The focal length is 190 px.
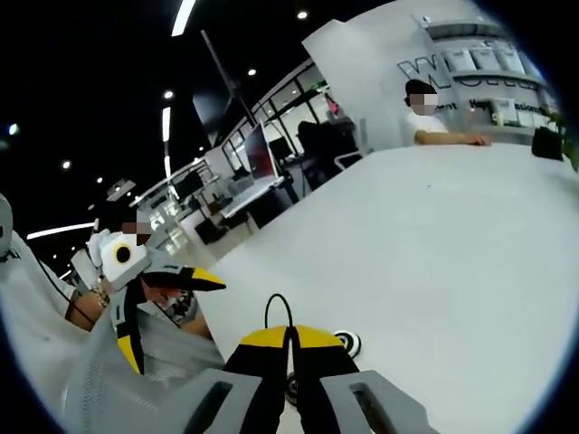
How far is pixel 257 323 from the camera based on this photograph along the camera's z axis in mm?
284

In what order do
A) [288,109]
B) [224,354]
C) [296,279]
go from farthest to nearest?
[288,109], [296,279], [224,354]

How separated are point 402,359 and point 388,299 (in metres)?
0.090

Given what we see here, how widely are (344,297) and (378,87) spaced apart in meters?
2.334

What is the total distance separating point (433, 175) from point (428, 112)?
2.984ft

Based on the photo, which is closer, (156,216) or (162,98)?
(162,98)

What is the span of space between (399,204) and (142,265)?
52.4cm

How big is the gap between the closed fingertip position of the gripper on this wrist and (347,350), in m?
0.095

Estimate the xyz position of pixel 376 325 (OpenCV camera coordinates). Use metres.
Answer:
(0.104, 0.116, 0.196)

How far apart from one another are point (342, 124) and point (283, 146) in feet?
3.254

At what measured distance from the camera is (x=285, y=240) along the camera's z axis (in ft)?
1.681

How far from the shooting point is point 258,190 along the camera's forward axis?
0.736m

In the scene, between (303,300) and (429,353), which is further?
(303,300)

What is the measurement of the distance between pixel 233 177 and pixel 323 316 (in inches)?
198.48

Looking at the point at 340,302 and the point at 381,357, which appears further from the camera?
the point at 340,302

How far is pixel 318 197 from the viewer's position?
706 millimetres

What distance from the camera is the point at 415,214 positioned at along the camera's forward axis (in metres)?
0.345

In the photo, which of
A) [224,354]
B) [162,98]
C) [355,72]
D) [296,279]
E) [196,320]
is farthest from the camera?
[162,98]

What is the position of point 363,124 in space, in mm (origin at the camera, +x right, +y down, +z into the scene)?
(812, -1202, 1819)

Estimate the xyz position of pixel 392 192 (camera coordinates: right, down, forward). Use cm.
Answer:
(28.5, -10.9, 48.2)

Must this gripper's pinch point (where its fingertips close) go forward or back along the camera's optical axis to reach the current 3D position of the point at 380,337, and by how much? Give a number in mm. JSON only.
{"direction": "forward", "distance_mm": 54}

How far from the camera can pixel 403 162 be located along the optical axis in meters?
0.671

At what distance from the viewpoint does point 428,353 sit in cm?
12.9

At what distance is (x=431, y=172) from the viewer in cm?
48.0

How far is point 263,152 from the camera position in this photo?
0.692 meters

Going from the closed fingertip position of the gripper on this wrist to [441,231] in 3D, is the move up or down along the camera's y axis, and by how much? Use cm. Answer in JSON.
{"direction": "up", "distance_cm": 6.1}

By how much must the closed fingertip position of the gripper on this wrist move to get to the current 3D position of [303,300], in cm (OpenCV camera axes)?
(1.5, 5.0, 16.5)
